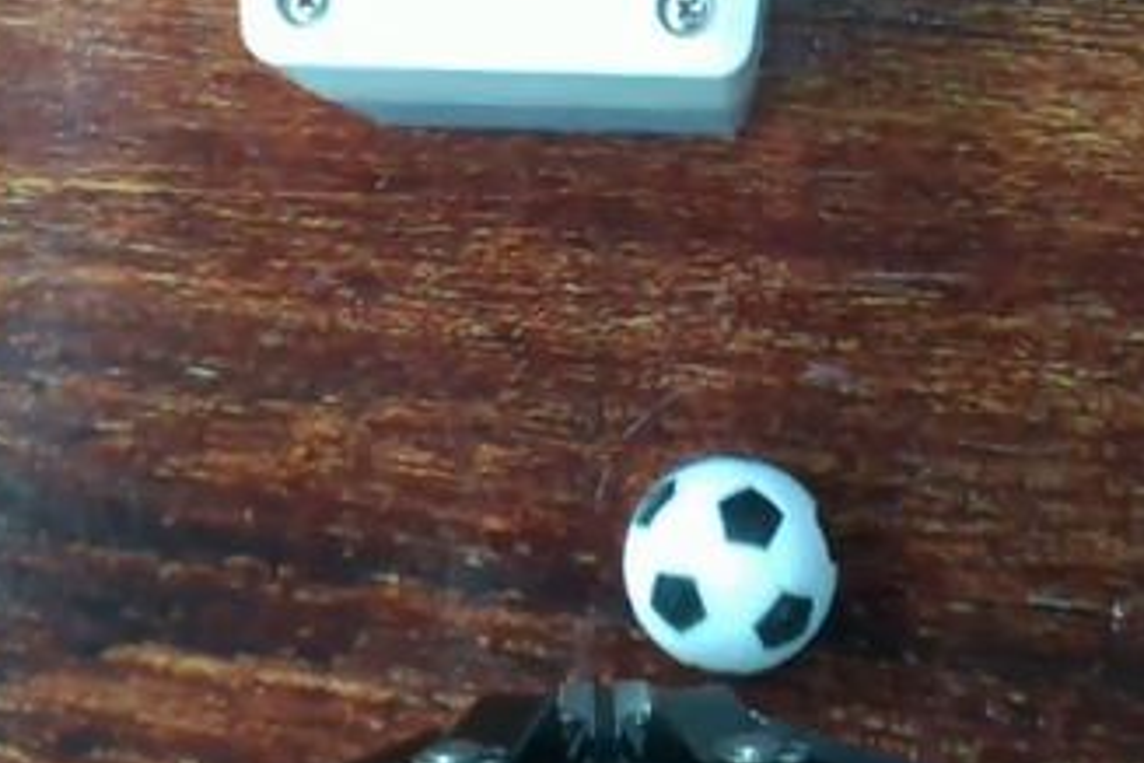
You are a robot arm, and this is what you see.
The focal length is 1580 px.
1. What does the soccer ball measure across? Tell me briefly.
Looks like 1.3 inches.
